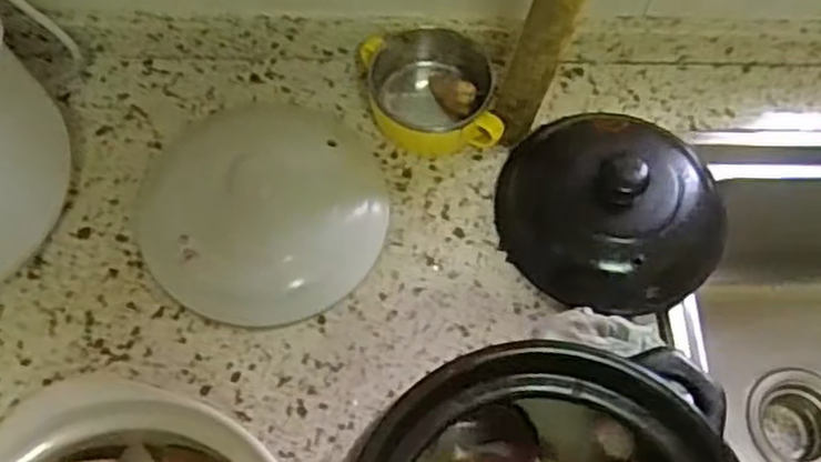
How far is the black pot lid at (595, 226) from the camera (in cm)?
59.2
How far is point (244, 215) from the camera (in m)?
0.56
